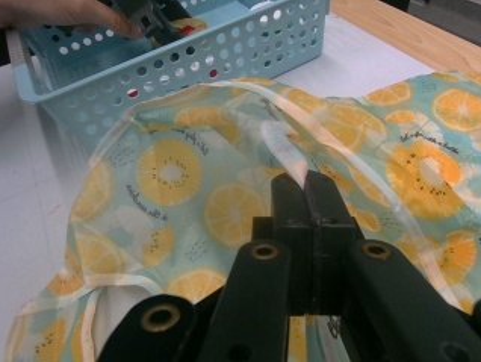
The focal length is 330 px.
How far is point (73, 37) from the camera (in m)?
0.401
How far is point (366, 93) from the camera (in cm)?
33.7
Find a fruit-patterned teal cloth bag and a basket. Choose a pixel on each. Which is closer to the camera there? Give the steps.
Fruit-patterned teal cloth bag: pixel (456, 164), depth ≈ 26.1 cm
Basket: pixel (214, 55), depth ≈ 29.7 cm
Depths: 26.1 < 29.7
Answer: fruit-patterned teal cloth bag
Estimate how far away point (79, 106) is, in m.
0.262
